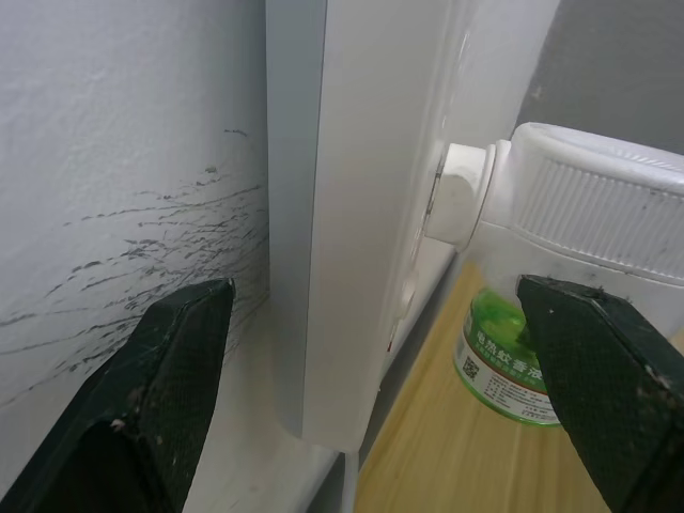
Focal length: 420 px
1. Who's closer to the camera, pixel (340, 389) or pixel (463, 485)?
Pixel (340, 389)
2. Give me the range from the camera to pixel (70, 251).
72 mm
3. Tell me how far into the scene pixel (169, 61) sits, measured from the camera.
75 mm
4. How far does pixel (30, 243) lie from the point of view of this shot?
66 mm
5. What is the distance between the camera and pixel (203, 139)?
87 mm
6. How far is pixel (169, 61) to pixel (463, 485)?
320 mm
